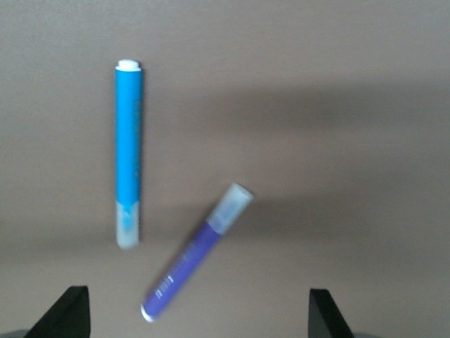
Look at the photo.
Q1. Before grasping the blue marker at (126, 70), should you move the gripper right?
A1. Nope.

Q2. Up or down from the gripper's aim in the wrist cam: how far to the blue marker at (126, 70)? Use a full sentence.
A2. Seen from the wrist camera, the blue marker at (126, 70) sits off the gripper axis vertically, at 10.7 cm up.

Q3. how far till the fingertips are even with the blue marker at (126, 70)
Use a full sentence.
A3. In the gripper's forward direction, the gap from the tips to the blue marker at (126, 70) measures 8.7 cm.

